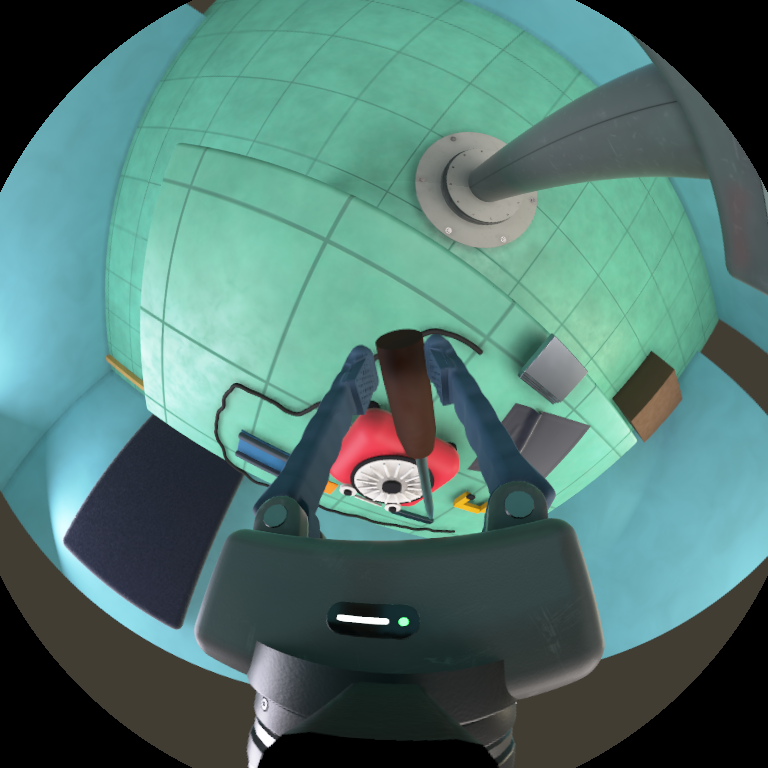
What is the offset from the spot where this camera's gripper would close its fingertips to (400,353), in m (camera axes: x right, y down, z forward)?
(0.000, -0.006, 0.002)

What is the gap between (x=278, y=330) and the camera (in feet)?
1.39

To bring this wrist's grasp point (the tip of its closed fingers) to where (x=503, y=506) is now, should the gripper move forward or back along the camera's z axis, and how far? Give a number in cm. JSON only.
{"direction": "back", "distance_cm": 11.3}

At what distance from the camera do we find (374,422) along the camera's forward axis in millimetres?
440

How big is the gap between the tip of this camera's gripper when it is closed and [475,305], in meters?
0.27

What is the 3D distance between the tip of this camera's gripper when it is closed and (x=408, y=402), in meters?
0.04

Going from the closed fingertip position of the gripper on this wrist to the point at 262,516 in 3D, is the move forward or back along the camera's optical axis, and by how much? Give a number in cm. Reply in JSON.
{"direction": "back", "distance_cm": 10.3}

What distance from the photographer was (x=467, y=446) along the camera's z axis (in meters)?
0.55

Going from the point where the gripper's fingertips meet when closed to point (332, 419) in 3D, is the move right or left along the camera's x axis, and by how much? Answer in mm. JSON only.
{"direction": "left", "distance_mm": 36}

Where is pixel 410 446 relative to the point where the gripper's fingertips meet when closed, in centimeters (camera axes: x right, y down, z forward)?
(1.3, 7.2, 5.4)

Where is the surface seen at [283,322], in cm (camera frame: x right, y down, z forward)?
(-17.4, -10.6, 41.6)

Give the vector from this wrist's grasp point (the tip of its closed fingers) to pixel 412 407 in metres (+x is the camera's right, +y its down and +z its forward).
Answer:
(0.011, 0.034, 0.027)

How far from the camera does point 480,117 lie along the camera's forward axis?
0.63 meters

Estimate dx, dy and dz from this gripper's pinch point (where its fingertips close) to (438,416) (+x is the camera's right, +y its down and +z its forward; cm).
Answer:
(9.7, 8.0, 32.9)

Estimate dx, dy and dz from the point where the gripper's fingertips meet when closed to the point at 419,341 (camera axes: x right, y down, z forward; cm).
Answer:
(1.4, -1.5, 0.5)

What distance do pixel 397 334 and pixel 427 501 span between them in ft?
0.72

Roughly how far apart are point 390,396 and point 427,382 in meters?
0.03

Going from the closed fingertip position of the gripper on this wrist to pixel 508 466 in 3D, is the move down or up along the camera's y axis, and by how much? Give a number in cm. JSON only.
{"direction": "down", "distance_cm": 4.3}

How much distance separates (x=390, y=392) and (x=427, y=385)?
0.03m

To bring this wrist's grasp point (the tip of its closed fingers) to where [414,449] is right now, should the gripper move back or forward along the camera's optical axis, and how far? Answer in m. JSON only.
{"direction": "forward", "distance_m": 0.056}
